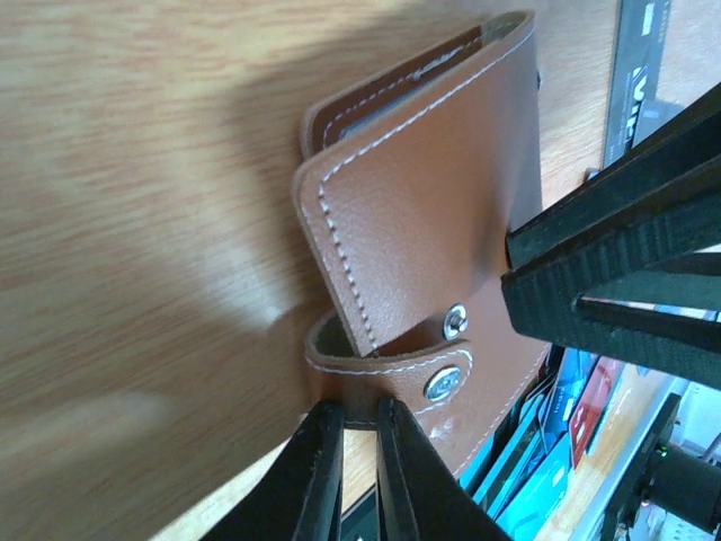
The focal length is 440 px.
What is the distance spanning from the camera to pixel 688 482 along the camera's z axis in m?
0.422

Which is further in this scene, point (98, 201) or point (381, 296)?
point (381, 296)

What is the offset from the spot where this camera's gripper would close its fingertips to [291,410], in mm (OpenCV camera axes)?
(-15, -3, 0)

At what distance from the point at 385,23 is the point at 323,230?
0.154 feet

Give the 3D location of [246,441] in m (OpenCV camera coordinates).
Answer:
(-0.023, 0.035, 0.089)

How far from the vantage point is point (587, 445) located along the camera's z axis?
0.269 meters

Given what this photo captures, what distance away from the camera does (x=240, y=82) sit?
0.070m

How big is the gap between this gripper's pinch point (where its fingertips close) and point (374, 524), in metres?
0.053

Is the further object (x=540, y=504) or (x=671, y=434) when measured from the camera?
(x=671, y=434)

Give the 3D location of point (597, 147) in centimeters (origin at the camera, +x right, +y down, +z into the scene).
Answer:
(9.7, -4.8, 17.7)

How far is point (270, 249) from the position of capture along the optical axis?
0.268ft

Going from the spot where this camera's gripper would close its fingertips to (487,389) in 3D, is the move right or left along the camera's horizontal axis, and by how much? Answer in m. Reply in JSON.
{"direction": "right", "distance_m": 0.037}

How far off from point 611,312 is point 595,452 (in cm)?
28.1

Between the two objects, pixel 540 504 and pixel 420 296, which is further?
pixel 540 504

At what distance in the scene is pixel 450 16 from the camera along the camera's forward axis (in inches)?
3.88

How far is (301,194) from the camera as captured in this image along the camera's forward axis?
0.065 m

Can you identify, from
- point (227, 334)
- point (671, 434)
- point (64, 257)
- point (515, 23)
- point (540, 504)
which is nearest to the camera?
point (64, 257)

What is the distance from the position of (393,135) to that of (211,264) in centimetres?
3.7

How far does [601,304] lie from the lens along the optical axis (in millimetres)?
96

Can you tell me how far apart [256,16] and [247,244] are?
3.7cm

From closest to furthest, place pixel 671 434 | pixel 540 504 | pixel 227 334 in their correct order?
pixel 227 334
pixel 540 504
pixel 671 434

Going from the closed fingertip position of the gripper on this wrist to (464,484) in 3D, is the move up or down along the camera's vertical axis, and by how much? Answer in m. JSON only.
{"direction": "down", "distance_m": 0.047}

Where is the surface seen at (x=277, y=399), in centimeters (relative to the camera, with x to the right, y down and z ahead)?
(-1.7, 2.8, 9.2)

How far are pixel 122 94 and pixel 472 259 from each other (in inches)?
3.04

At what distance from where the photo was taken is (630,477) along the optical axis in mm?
422

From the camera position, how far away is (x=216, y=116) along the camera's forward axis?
6.8cm
